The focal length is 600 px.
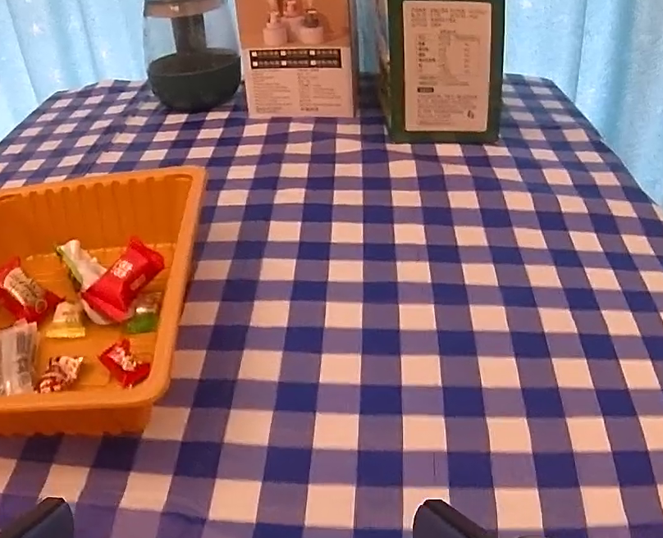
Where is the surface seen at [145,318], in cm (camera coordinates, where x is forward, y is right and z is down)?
(45.2, -14.1, 3.6)

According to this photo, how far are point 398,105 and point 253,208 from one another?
208mm

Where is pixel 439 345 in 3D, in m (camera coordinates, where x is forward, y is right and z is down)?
(0.439, 0.079, 0.054)

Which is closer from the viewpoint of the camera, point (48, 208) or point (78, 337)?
point (78, 337)

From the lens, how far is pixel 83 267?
1.580 ft

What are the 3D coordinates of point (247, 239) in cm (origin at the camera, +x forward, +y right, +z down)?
(54.7, -7.4, -2.6)

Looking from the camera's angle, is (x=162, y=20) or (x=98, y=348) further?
(x=162, y=20)

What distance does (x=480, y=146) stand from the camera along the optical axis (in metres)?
0.681

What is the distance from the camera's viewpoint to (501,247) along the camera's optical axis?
1.750 ft

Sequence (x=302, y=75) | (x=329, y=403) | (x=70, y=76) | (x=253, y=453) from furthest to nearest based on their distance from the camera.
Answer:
(x=70, y=76)
(x=302, y=75)
(x=329, y=403)
(x=253, y=453)

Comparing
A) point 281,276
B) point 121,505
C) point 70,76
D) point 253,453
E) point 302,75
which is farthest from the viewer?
point 70,76

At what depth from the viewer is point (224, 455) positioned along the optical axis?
365mm

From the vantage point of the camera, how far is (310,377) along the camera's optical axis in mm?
417

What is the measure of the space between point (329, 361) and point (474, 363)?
0.339ft

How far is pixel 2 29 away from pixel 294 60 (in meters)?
0.835

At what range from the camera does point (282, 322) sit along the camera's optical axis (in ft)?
1.516

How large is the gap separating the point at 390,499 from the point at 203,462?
0.118m

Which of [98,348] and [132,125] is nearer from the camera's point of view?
[98,348]

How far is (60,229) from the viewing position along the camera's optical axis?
53.2 centimetres

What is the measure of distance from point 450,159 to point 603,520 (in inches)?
16.86

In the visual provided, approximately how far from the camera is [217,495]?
0.341 meters

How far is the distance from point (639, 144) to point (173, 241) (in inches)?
31.26

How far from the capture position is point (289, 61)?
2.357ft
